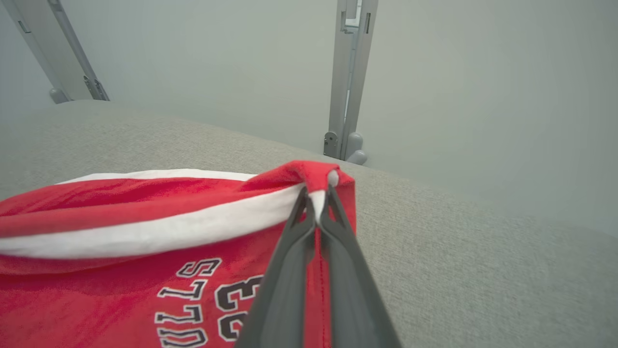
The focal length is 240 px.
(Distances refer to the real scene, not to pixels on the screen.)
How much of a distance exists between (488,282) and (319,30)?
1.649 feet

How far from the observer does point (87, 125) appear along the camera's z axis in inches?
14.61

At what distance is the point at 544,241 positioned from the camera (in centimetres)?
24.1

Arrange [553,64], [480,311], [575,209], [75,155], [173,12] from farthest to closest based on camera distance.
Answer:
[173,12], [575,209], [553,64], [75,155], [480,311]

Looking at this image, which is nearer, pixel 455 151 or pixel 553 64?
pixel 553 64

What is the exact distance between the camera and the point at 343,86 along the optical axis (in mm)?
547

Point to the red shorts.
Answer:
[120,232]

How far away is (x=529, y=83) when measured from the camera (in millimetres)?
408

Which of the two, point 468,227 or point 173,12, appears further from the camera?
point 173,12

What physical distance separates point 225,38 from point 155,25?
24.6 cm

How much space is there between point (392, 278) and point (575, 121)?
495 millimetres

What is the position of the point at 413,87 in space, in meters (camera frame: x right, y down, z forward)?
(0.215, -0.177, 0.493)

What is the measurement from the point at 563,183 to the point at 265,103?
2.319 feet

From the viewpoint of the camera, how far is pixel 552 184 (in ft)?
1.589

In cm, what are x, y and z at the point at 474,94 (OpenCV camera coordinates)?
(31.9, -15.1, 45.4)

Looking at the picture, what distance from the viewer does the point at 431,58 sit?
17.68 inches

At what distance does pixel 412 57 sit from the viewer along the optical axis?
1.514ft

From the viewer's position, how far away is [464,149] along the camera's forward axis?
20.57 inches
